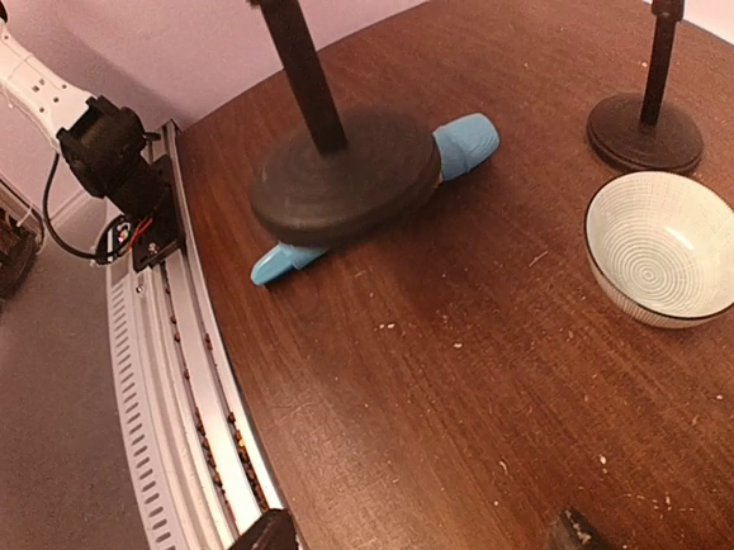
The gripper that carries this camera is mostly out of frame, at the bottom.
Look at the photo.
Shift the hand to face the white bowl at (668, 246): how much over and up or down? Reply in plain English.

Jog 17.8cm to the right and 1.6cm up.

What side-to-side motion aligns the claw with the stand at (638, 133)? Reply in plain English.

Just about 19.4cm to the right.

Project the fingertip-to-stand at (638, 133) vector onto the approach axis: how long is it? Reply in plain English.

28.9cm or so.

